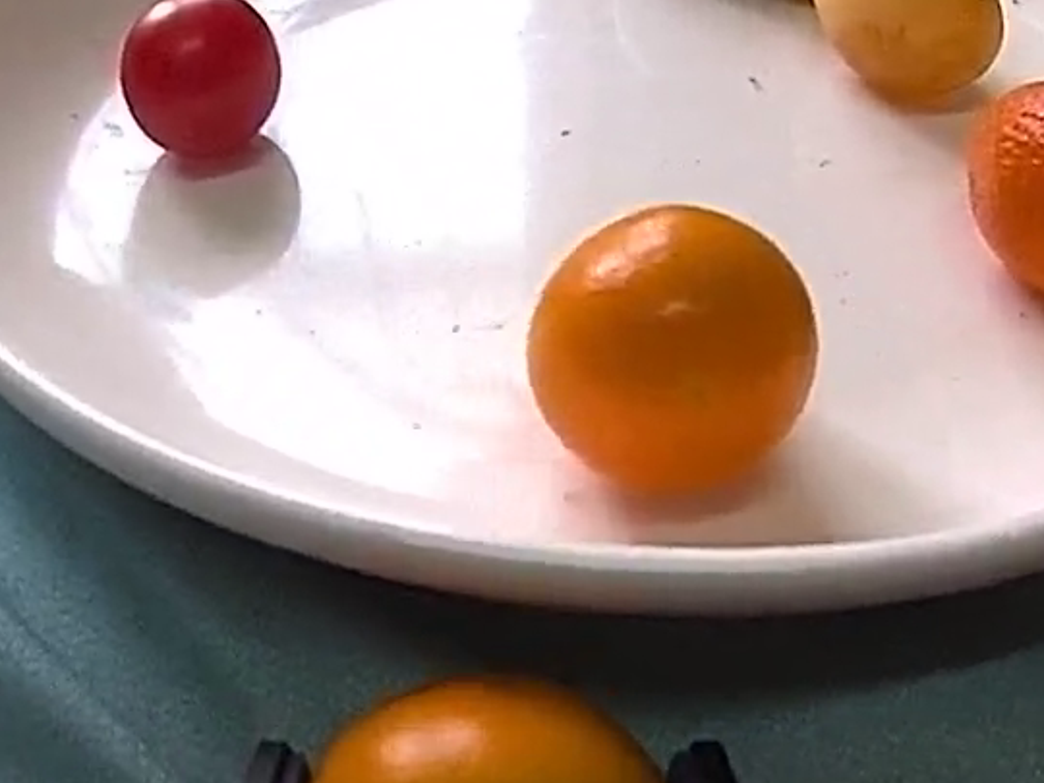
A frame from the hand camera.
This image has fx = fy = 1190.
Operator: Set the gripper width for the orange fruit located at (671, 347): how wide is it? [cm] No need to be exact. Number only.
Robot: 4
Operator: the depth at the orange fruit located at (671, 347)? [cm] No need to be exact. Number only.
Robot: 13
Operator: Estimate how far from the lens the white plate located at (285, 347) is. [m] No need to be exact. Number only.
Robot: 0.18
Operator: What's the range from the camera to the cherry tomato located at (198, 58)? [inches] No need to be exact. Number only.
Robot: 8
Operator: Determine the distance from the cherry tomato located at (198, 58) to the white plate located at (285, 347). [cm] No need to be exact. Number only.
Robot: 6
